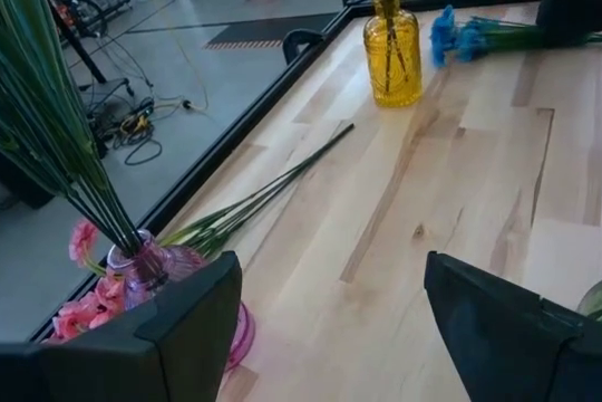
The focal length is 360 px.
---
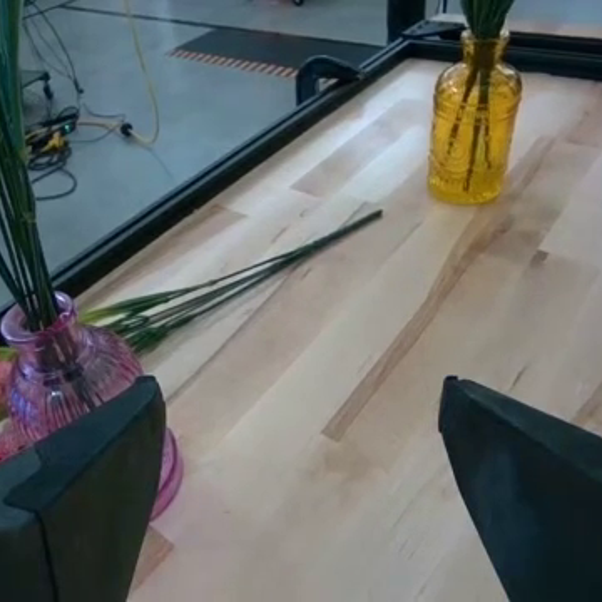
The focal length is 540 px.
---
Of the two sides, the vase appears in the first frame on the right.
